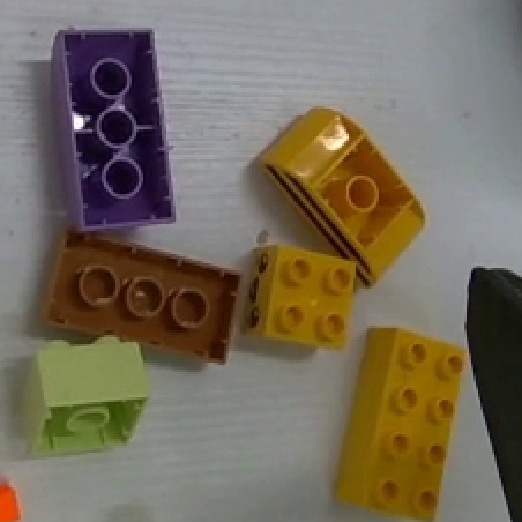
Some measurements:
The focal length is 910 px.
(1) With pixel x growing to the right, is the x of the yellow brick at column 398, row 437 minus the x of the purple oblong plastic brick at column 107, row 75 positive or negative?
Solution: positive
(2) From the camera's view, which side of the yellow brick at column 398, row 437 faces away from the purple oblong plastic brick at column 107, row 75, left or right, so a sideways reach there won't hit the purple oblong plastic brick at column 107, row 75?
Solution: right
